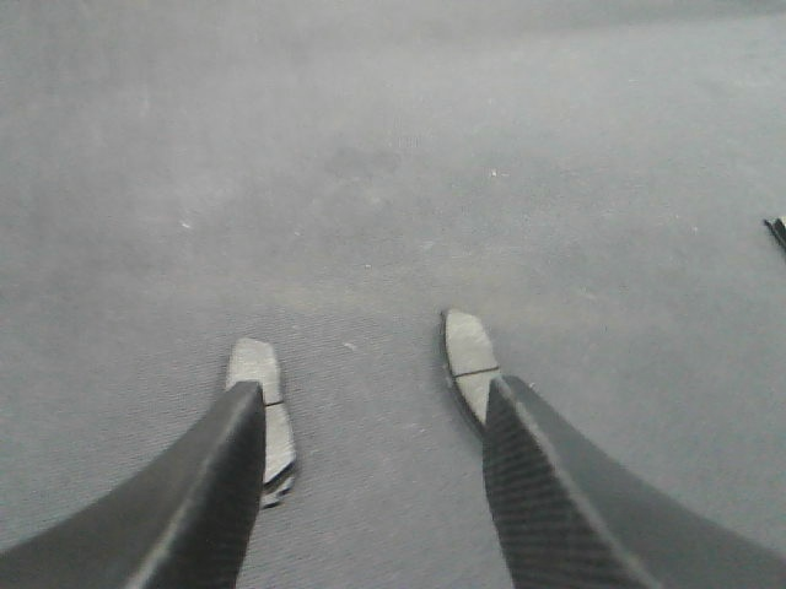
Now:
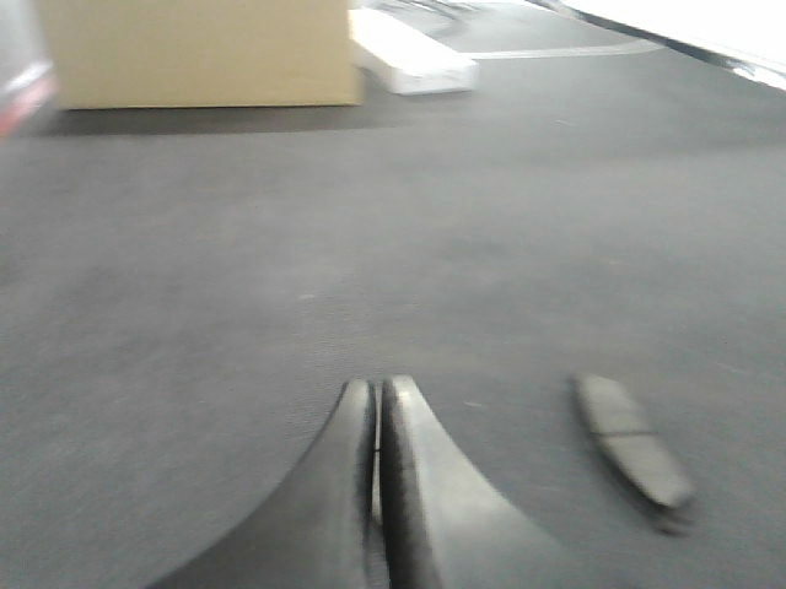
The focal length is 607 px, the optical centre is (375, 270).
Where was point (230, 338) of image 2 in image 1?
[108, 280]
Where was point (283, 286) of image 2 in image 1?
[162, 212]
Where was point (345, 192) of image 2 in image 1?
[229, 80]
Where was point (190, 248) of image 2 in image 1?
[57, 163]
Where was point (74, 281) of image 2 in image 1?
out of view
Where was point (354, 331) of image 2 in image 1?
[237, 267]
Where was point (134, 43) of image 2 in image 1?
out of view
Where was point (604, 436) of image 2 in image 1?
[457, 375]
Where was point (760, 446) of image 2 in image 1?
[592, 372]
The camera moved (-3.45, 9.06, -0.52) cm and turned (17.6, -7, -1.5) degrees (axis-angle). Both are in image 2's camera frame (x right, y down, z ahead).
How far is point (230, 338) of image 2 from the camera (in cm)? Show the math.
In image 1: (108, 280)
Lens distortion: small
Without the rotation = (108, 280) rotated by (-17.6, 7, 1.5) degrees = (179, 463)
Parallax in y = 463 - 338 = 125 px
Pixels from centre = 463 - 270 = 193 px
Depth = (focal length · move down - pixels from centre · move ahead) / parallax = (607 · 9.06 - 193 · (-0.52)) / 125 = (5499.42 - (-100.36)) / 125 = 5599.78 / 125 = 44.8 cm
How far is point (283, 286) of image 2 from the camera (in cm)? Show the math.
In image 1: (162, 212)
Lens distortion: small
Without the rotation = (162, 212) rotated by (-17.6, 7, 1.5) degrees = (239, 395)
Parallax in y = 395 - 286 = 109 px
Pixels from centre = 395 - 270 = 125 px
Depth = (focal length · move down - pixels from centre · move ahead) / parallax = (607 · 9.06 - 125 · (-0.52)) / 109 = (5499.42 - (-65)) / 109 = 5564.42 / 109 = 51.0 cm
